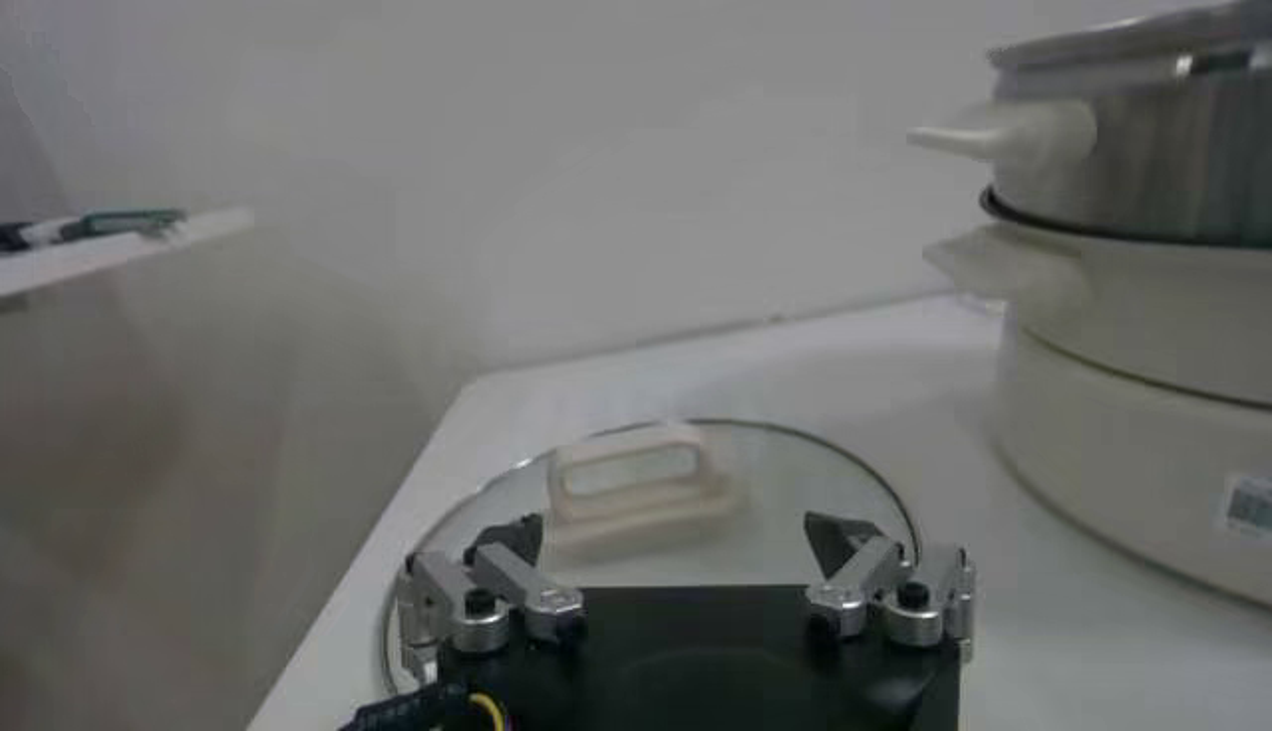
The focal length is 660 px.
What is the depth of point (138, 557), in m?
0.746
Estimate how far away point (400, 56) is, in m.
0.567
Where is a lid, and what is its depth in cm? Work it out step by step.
Position in the image: (776, 473)
Opposite edges: (457, 506), (898, 499)
Size in pixels = √((898 - 457)² + (506 - 499)²) = 441 px
Actual size ≈ 27.3 cm
Distance = focal length · actual size / size in pixels = 660 · 27.3 / 441 = 40.9 cm
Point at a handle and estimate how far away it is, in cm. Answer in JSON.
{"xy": [1004, 134], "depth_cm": 25.0}
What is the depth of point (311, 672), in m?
0.314
